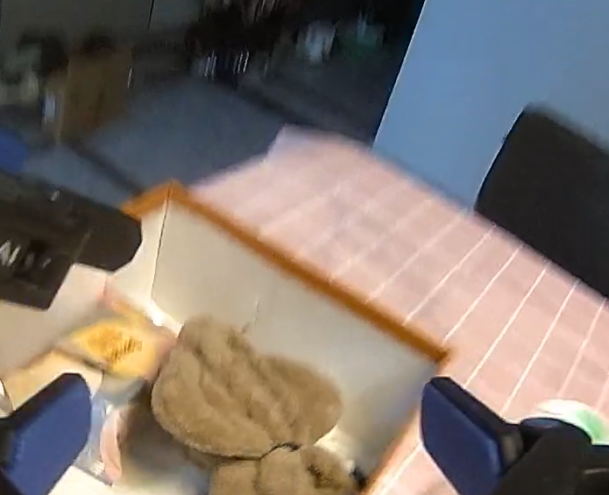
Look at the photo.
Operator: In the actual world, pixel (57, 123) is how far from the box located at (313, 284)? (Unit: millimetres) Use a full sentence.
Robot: The estimated distance from the box located at (313, 284) to pixel (57, 123) is 1745 mm.
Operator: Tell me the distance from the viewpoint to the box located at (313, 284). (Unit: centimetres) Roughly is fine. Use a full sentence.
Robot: In camera coordinates, the box located at (313, 284) has a depth of 41 cm.
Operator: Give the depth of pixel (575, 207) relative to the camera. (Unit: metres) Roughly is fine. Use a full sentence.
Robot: Along the camera's viewing axis, pixel (575, 207) is 0.73 m out.
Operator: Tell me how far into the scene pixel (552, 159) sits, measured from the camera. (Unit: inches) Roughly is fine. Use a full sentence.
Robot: In this image, the depth of pixel (552, 159) is roughly 29 in.
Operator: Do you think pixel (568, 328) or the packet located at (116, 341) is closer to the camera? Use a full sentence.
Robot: Between pixel (568, 328) and the packet located at (116, 341), the one that comes first in depth is the packet located at (116, 341).
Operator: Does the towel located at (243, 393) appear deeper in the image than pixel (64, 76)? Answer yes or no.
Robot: no
